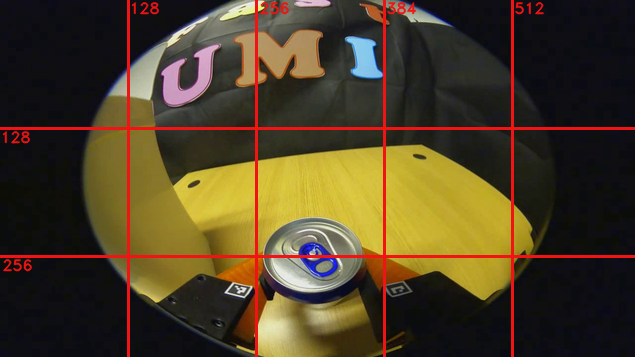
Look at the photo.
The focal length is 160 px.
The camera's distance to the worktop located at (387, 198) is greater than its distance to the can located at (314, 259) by 0.222 metres.
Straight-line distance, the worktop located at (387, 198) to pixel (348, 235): 0.246 metres.
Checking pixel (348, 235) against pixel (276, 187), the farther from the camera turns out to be pixel (276, 187).
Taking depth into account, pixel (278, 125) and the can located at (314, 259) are 0.583 metres apart.
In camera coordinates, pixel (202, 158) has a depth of 0.551 metres.
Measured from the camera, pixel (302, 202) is 0.322 metres away.
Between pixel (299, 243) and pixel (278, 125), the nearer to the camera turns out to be pixel (299, 243).
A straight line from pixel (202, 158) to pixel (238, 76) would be 0.417 metres long.
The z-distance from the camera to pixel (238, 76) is 0.404 metres.
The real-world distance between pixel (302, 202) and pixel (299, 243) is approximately 0.225 metres.
